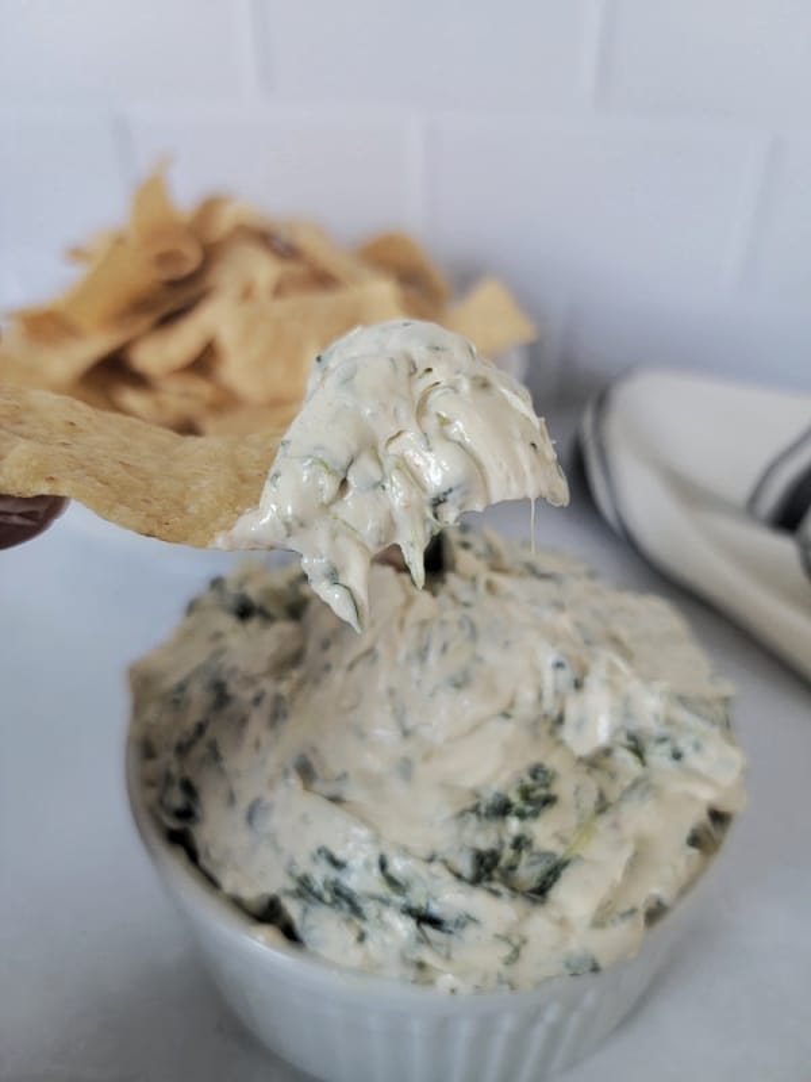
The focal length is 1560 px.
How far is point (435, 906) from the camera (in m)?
0.25
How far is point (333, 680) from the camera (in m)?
0.26
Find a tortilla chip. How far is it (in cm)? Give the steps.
Position in the image: (292, 337)
Edge pixels: (215, 373), (395, 287)
Apparent span = sqrt((395 - 215)**2 + (373 - 287)**2) = 199 px
True span ~ 4.4 cm
Depth = focal length * true span / apparent span = 1560 * 4.4 / 199 = 34.5 cm
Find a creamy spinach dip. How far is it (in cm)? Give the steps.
Position in the image: (439, 763)
Edge pixels: (137, 736), (737, 790)
Apparent span = sqrt((737 - 137)**2 + (790 - 736)**2) = 602 px
True span ~ 9.9 cm
Depth = focal length * true span / apparent span = 1560 * 9.9 / 602 = 25.7 cm
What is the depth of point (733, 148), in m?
0.38
